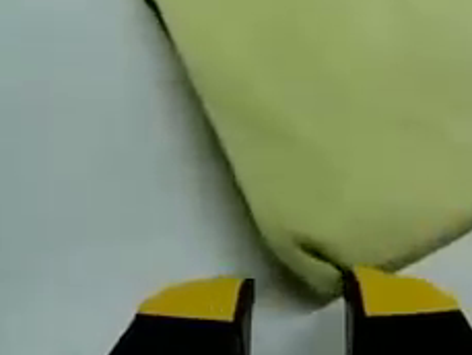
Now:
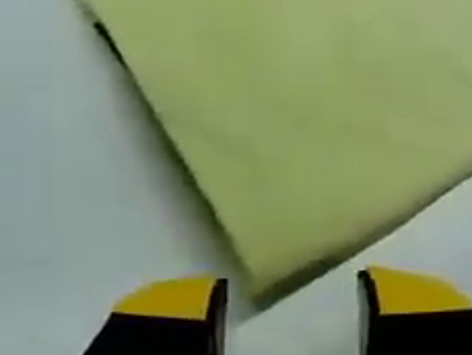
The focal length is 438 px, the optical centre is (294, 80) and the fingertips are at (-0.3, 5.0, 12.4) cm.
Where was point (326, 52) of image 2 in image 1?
[385, 46]
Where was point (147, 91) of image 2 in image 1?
[193, 71]
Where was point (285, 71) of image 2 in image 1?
[347, 61]
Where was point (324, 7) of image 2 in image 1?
out of view
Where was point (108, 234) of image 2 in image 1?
[139, 226]
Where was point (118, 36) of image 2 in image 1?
[166, 8]
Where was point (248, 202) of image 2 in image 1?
[299, 202]
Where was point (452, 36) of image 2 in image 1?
out of view
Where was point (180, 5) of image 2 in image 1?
out of view
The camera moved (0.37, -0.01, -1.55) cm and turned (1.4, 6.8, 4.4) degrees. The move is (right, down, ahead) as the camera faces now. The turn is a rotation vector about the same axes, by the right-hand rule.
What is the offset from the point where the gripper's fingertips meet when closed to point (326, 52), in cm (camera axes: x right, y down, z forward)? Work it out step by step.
In image 1: (385, 46)
Lens distortion: small
Corrected for the turn = (385, 46) rotated by (-1.4, -6.8, -4.4) degrees = (329, 52)
Disparity in x = 329 - 326 = 3 px, too small to triangulate
Depth ≈ 25.6 cm
Right of the camera = (x - centre x) · depth / focal length = (326 - 294) · 25.6 / 438 = 1.9 cm
Down from the camera = (y - centre y) · depth / focal length = (52 - 80) · 25.6 / 438 = -1.6 cm
Offset = (right, down, depth) - fingertips = (1.9, -1.6, 25.6) - (-0.3, 5.0, 12.4) = (2.2, -6.6, 13.2) cm
Between the fingers? no
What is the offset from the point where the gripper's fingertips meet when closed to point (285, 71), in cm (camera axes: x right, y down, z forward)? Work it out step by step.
In image 1: (347, 61)
Lens distortion: small
Corrected for the turn = (347, 61) rotated by (-1.4, -6.8, -4.4) degrees = (294, 70)
Disparity in x = 294 - 285 = 9 px, too small to triangulate
Depth ≈ 23.0 cm
Right of the camera = (x - centre x) · depth / focal length = (285 - 294) · 23.0 / 438 = -0.5 cm
Down from the camera = (y - centre y) · depth / focal length = (71 - 80) · 23.0 / 438 = -0.5 cm
Offset = (right, down, depth) - fingertips = (-0.5, -0.5, 23.0) - (-0.3, 5.0, 12.4) = (-0.2, -5.5, 10.6) cm
Between the fingers? no
